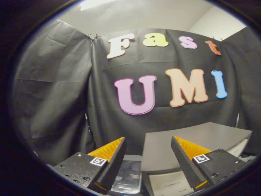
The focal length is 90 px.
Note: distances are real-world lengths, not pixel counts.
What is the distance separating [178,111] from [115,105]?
0.367 m

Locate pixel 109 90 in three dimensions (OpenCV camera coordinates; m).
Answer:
(-0.129, -0.054, 0.557)

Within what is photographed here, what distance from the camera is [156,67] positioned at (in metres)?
0.504

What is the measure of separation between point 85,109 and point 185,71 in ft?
2.326

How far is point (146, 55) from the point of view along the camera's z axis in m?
0.533

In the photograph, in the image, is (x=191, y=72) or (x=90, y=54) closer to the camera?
(x=191, y=72)

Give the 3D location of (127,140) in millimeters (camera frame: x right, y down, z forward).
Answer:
(-31, 283, 492)

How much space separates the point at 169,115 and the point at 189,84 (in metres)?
0.236

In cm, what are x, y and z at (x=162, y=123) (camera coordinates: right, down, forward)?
(17.1, 16.3, 46.4)

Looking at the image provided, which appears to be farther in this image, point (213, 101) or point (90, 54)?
point (90, 54)

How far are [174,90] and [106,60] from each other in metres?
0.499

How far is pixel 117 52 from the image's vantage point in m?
0.577

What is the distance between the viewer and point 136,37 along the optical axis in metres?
0.574

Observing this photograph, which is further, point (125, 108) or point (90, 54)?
point (90, 54)

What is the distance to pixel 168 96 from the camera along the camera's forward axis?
46.7cm

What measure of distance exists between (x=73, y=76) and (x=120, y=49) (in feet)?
1.315

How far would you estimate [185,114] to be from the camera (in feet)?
1.448

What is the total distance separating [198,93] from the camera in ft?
1.398

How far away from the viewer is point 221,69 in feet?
1.405

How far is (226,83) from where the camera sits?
404 millimetres

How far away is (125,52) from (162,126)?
593 millimetres
